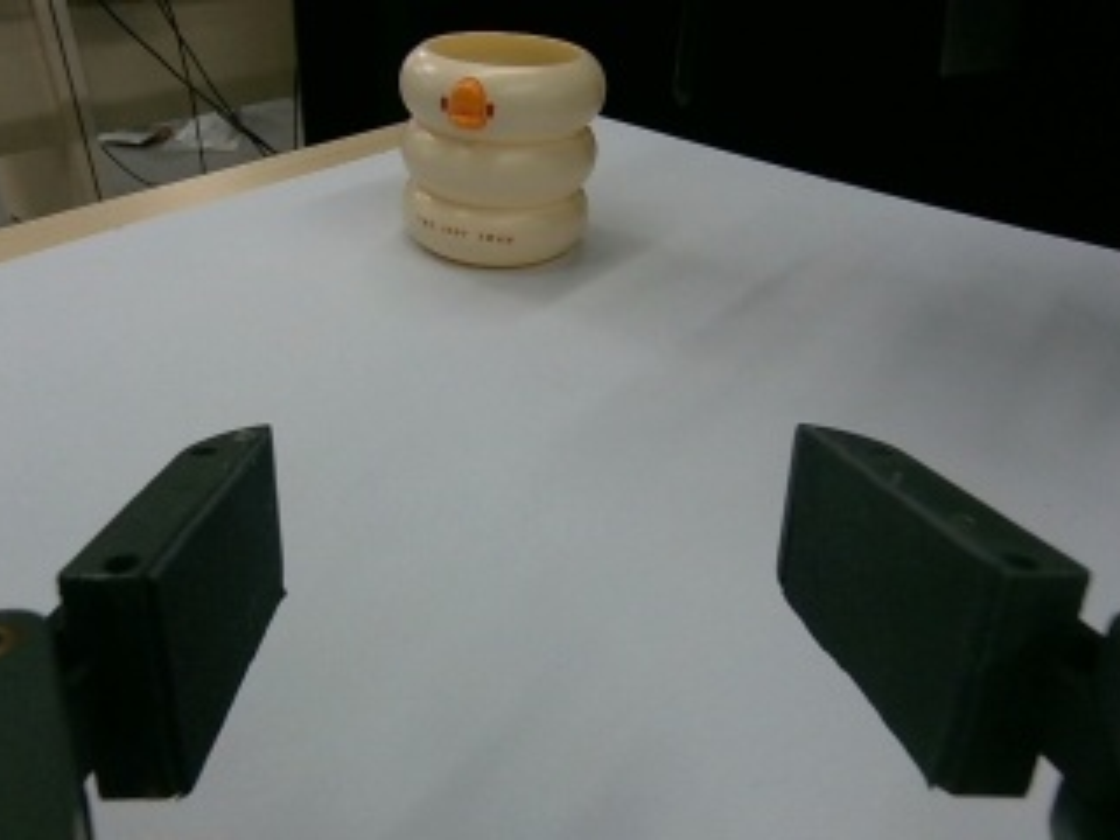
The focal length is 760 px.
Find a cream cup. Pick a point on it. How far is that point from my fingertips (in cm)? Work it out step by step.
Where the fingertips would meet: at (537, 470), depth ≈ 11.4 cm
Cream cup: at (495, 85), depth ≈ 34.1 cm
Ahead = object depth − fingertip depth = 34.1 − 11.4 = 22.7 cm
Right of the fingertips ≈ 0.1 cm
Down from the fingertips ≈ -15.8 cm
Total distance = √(ahead² + right² + down²) = √(22.7² + 0.1² + (-15.8)²) = 27.7 cm
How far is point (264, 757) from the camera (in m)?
0.187
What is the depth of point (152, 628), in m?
0.067
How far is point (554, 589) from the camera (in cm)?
23.5
